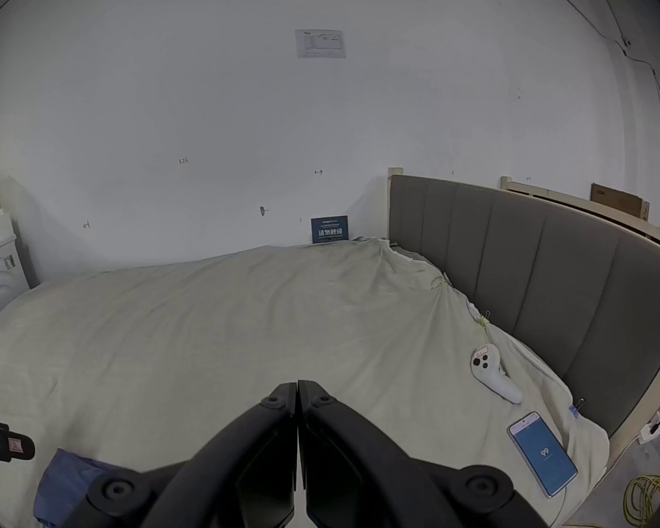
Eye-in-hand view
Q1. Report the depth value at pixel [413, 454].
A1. 11.3 in

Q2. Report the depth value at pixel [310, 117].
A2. 40.4 in

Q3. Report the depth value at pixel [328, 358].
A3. 18.8 in

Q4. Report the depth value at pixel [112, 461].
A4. 8.5 in

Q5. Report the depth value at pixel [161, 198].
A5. 39.2 in

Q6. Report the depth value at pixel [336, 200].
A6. 46.6 in

